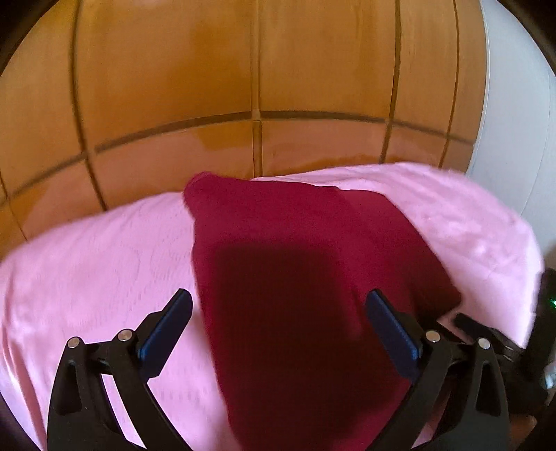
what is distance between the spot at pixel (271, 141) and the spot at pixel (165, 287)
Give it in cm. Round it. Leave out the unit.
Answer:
34
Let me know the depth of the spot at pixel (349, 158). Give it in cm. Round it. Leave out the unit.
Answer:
51
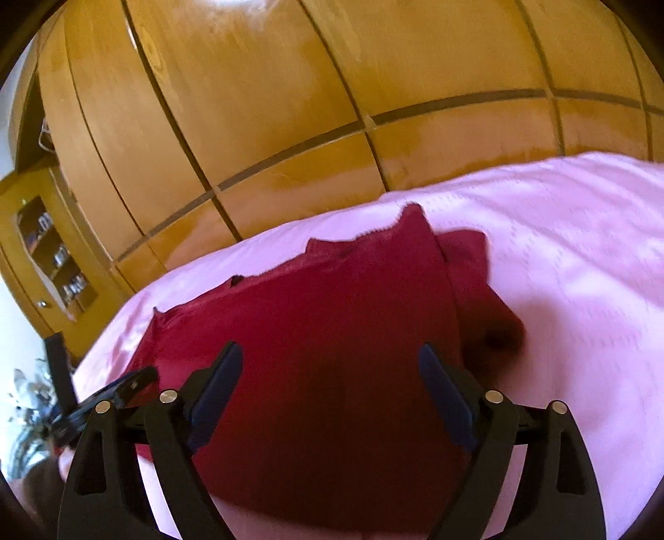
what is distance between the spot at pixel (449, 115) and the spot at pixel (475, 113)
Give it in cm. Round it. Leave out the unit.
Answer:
5
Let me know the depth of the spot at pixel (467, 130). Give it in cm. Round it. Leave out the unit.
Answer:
35
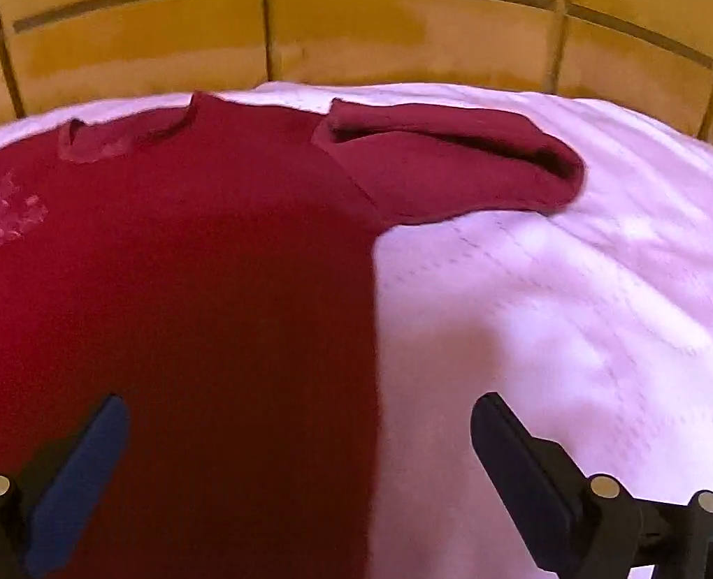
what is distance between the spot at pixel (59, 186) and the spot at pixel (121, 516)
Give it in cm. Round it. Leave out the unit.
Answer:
26
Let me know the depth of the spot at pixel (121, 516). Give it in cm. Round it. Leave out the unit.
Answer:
13
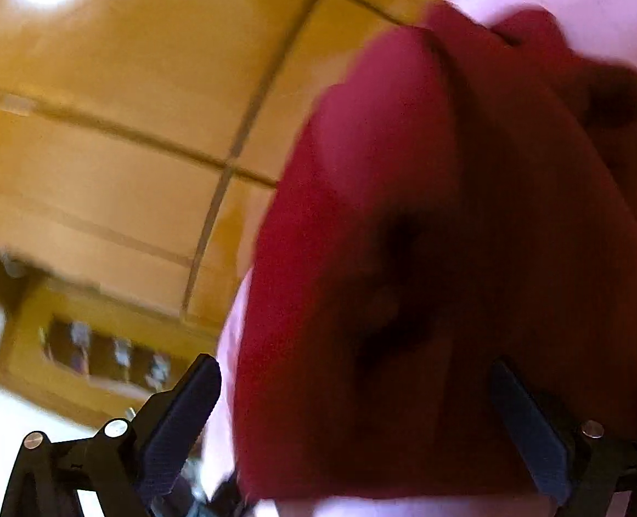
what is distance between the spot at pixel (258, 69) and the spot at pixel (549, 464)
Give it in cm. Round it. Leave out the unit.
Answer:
52
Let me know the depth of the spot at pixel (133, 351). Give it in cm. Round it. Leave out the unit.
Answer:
281
